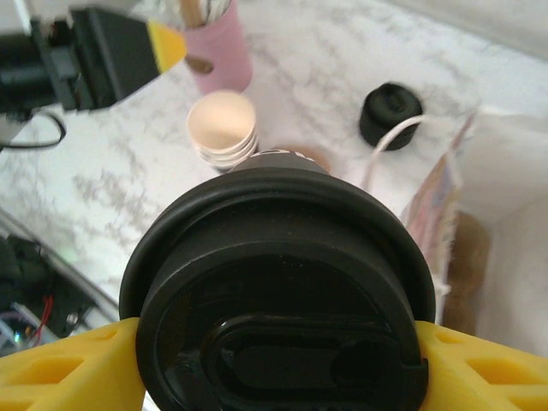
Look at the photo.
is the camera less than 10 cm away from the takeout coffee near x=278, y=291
Yes.
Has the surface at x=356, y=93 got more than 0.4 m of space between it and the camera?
Yes.
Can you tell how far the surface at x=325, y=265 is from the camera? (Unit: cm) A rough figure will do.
7 cm.
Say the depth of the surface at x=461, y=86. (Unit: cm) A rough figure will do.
56 cm.
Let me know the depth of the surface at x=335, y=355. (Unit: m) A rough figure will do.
0.08 m.
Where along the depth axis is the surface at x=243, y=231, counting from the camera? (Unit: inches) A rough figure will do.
3 in.
